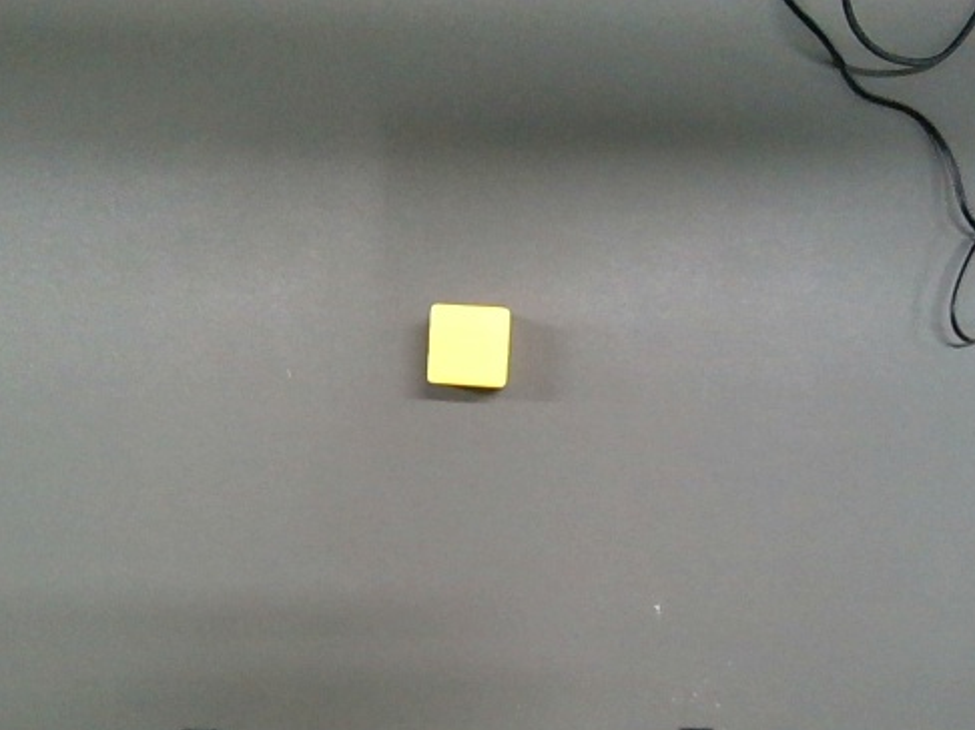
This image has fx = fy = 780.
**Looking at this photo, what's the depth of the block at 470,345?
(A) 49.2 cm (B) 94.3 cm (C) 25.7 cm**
(A) 49.2 cm

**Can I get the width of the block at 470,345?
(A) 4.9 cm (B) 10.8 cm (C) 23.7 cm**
(A) 4.9 cm

